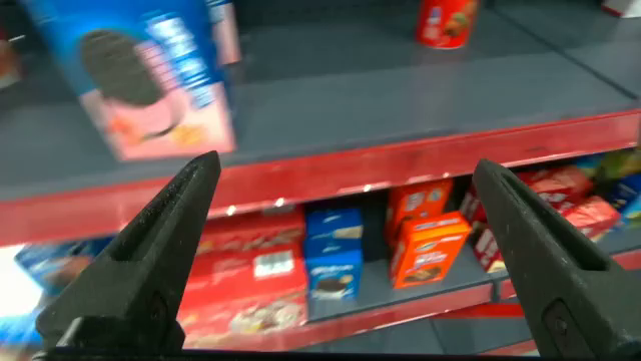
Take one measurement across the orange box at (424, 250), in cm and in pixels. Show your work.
Actual size ≈ 12.2 cm
Endpoints: (393, 256), (463, 243)
Size in the image = √((463 - 393)² + (256 - 243)²) = 71 px
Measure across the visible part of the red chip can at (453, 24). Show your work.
Actual size ≈ 6.6 cm
Endpoints: (419, 24), (472, 24)
Size in the image = 472 - 419 = 53 px
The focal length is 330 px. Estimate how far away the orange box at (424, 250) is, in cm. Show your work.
Distance = focal length · actual size / size in the image = 330 · 12.2 / 71 = 56.7 cm
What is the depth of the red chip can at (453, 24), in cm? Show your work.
Distance = focal length · actual size / size in the image = 330 · 6.6 / 53 = 41.1 cm
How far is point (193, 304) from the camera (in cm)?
49.6
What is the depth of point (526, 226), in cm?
9.2
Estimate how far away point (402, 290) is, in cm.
65.0
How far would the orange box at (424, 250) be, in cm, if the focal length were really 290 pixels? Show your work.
Distance = focal length · actual size / size in the image = 290 · 12.2 / 71 = 49.8 cm
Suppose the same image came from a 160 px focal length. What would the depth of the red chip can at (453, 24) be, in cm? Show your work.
Distance = focal length · actual size / size in the image = 160 · 6.6 / 53 = 19.9 cm
